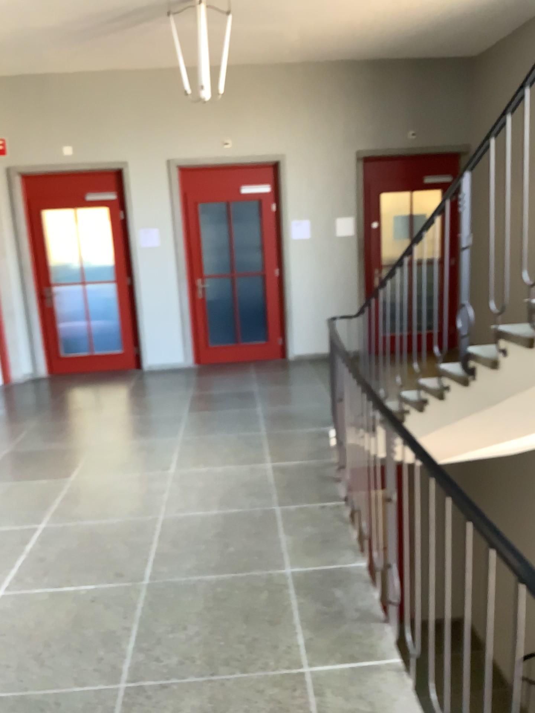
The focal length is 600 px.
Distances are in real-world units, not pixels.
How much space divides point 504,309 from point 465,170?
0.76 m

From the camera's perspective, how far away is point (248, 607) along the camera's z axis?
8.66 ft

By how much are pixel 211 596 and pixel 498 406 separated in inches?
66.2

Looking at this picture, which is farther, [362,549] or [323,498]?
[323,498]

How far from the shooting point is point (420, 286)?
3596 millimetres

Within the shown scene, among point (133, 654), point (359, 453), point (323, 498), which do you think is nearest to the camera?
point (133, 654)

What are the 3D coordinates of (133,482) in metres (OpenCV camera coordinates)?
(-0.88, 0.89, 4.01)

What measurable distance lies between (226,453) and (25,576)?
1.74m

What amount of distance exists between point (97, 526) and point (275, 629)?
4.54 feet

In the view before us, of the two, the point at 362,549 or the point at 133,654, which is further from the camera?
the point at 362,549

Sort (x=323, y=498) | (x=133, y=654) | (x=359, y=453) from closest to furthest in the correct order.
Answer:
(x=133, y=654), (x=359, y=453), (x=323, y=498)

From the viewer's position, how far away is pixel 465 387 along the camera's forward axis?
3.30m

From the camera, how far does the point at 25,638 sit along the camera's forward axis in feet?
8.23

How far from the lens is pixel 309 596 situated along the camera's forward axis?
2.69 metres

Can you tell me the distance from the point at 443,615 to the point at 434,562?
0.15m

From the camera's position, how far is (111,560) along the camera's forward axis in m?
3.07

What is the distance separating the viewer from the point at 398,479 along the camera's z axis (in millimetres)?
2230

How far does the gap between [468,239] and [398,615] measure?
5.95 feet

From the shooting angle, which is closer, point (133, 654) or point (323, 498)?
point (133, 654)

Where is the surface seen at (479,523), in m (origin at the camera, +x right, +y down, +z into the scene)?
(0.49, 0.41, 1.40)

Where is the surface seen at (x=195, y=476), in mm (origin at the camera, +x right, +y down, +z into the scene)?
(-480, 859, 4047)

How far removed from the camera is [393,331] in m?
4.05

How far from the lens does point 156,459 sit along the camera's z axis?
438cm
